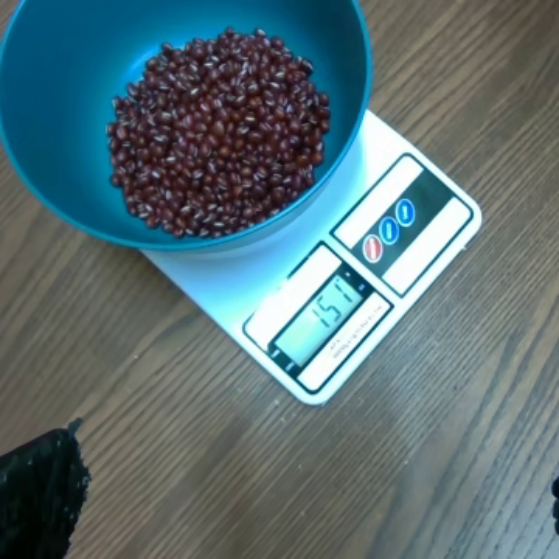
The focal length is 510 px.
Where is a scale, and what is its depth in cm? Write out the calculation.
Location: (309, 292)
Edges: (228, 334), (409, 143)
Size in the image = √((409 - 228)² + (334 - 143)²) = 263 px
Physical size ≈ 15.1 cm
Distance = focal length × physical size / size in the image = 510 × 15.1 / 263 = 29.3 cm
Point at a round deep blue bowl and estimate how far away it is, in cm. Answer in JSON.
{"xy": [78, 45], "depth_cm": 25.6}
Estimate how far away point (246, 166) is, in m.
0.26
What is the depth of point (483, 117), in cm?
32.2
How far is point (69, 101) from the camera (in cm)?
25.9
